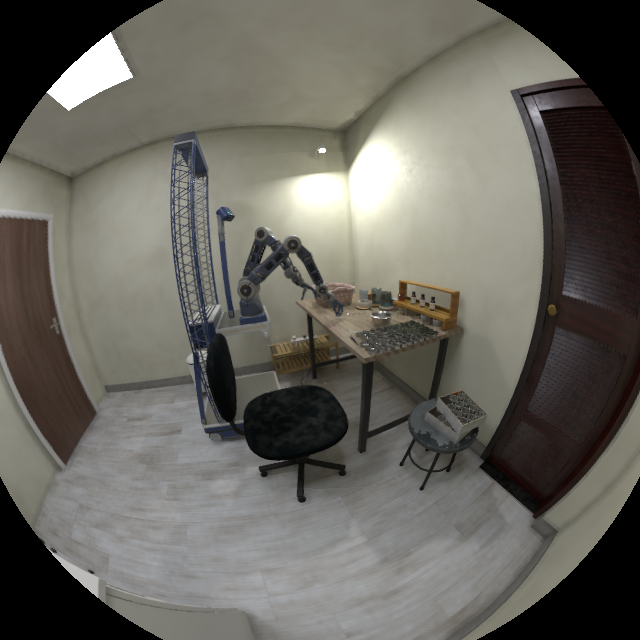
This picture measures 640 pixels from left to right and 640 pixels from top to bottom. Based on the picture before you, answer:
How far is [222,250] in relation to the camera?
118.7 centimetres

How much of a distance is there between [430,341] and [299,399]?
72.3 centimetres

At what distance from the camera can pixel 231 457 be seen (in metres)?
1.123

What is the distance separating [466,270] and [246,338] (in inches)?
76.33

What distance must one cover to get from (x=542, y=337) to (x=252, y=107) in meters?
2.547

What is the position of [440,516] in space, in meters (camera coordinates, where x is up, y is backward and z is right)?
(-0.986, -0.627, 0.605)

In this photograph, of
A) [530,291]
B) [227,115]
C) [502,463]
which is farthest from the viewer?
[227,115]

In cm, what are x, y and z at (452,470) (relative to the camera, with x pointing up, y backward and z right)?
(-89.2, -87.8, 78.5)

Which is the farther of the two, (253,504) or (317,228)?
(317,228)

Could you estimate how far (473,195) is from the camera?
2.577 feet

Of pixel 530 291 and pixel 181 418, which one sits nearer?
pixel 530 291

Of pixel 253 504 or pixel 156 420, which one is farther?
pixel 156 420

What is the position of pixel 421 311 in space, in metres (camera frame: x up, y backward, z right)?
(0.050, -1.166, 0.597)

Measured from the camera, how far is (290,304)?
2113mm

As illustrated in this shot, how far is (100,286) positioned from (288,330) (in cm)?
213.6

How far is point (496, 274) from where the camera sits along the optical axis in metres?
0.793

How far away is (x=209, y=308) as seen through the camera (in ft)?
4.548

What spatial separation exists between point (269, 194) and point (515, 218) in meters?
1.910

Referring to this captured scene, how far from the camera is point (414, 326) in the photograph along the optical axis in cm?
109.4

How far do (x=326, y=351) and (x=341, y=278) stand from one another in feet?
2.654

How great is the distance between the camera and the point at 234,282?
1.870m

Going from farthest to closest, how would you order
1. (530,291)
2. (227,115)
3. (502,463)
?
1. (227,115)
2. (502,463)
3. (530,291)

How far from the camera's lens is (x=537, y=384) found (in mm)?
610
